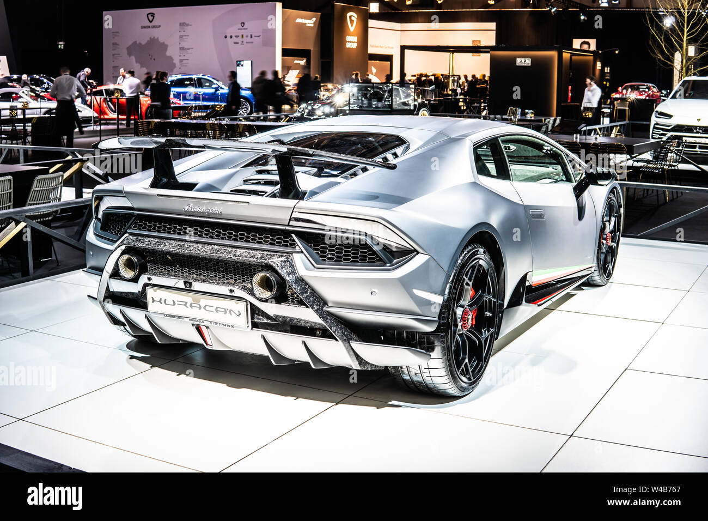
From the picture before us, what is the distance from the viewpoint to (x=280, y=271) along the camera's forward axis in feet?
10.7

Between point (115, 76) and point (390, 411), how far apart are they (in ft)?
93.0

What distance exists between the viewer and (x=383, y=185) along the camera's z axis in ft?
11.2

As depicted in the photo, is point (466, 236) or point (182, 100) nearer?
point (466, 236)

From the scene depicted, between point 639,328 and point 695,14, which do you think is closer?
point 639,328

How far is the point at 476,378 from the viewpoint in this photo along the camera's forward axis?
381 cm

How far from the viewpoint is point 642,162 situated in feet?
50.0

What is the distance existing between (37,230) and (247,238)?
13.0ft

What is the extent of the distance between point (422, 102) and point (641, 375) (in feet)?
46.5

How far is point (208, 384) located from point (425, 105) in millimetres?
14414

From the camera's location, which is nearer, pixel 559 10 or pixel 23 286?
pixel 23 286

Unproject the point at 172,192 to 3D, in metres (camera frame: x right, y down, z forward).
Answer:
(-0.89, -0.33, 3.58)

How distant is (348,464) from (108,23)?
2915 cm

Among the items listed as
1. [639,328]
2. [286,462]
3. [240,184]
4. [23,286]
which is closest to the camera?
[286,462]

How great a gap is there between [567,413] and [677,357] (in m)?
1.22

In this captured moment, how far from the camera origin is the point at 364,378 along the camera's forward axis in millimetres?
4043

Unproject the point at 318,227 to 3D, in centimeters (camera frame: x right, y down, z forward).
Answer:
(-16, -15, 323)

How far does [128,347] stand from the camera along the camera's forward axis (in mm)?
4477

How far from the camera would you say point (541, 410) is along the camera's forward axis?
3623 mm

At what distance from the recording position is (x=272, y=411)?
3580 millimetres

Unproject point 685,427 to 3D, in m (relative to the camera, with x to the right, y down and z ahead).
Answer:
(1.57, 0.79, 3.44)

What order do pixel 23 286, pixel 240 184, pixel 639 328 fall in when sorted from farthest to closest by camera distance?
pixel 23 286, pixel 639 328, pixel 240 184

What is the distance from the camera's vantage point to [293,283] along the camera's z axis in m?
3.24
